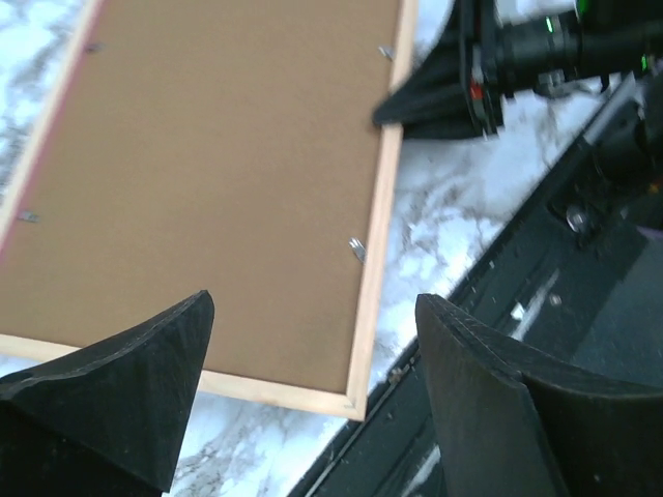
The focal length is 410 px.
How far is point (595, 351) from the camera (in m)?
0.409
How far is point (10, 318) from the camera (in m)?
0.339
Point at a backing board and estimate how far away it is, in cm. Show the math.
Pixel: (205, 152)
Opposite edges: (21, 161), (390, 210)
Apparent size = √((390 − 21)² + (210 − 161)²) = 372 px
Real size ≈ 34.5 cm
Distance from the camera = focal length × real size ÷ apparent size = 410 × 34.5 ÷ 372 = 38.0 cm
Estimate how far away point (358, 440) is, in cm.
35.9
